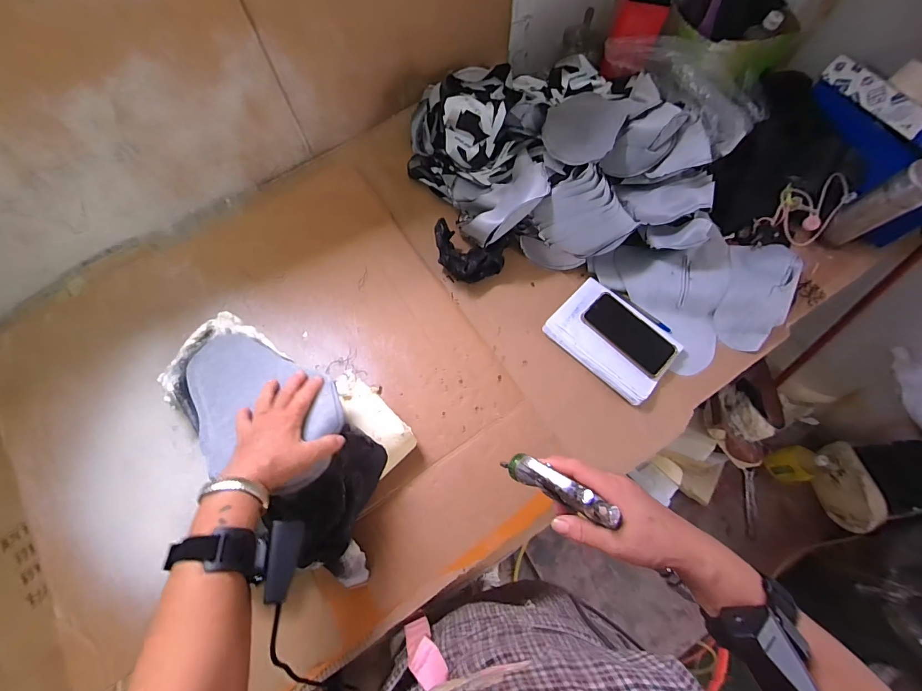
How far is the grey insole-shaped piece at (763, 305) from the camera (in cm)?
71.9
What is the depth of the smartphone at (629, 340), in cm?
69.3
